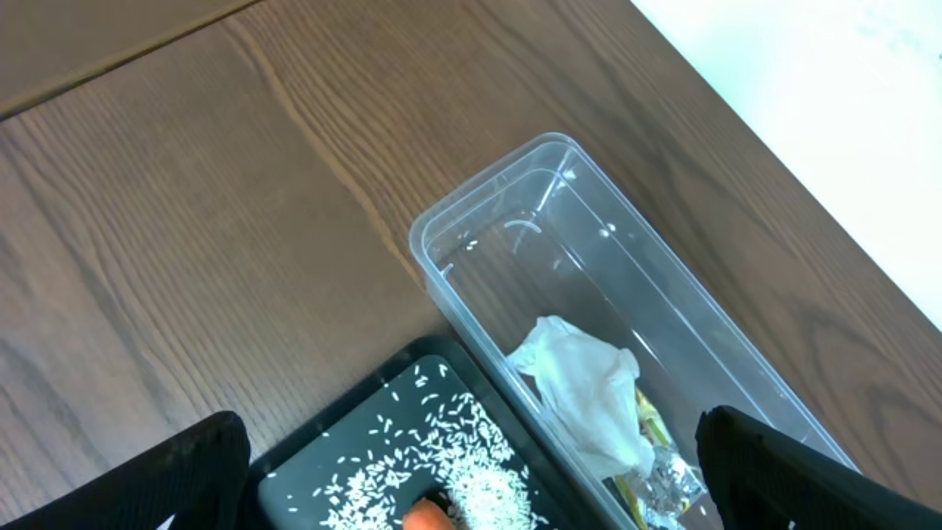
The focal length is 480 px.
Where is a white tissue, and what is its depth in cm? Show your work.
Pixel: (583, 370)
Opposite edges: (546, 317), (644, 476)
Size in the image = sqrt((644 - 546)**2 + (476 - 317)**2) = 187 px
Physical size ~ 12.9 cm
Depth = focal length * physical size / size in the image = 480 * 12.9 / 187 = 33.1 cm
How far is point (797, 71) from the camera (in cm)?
40.2
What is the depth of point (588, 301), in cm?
38.9
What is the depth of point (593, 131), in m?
0.44
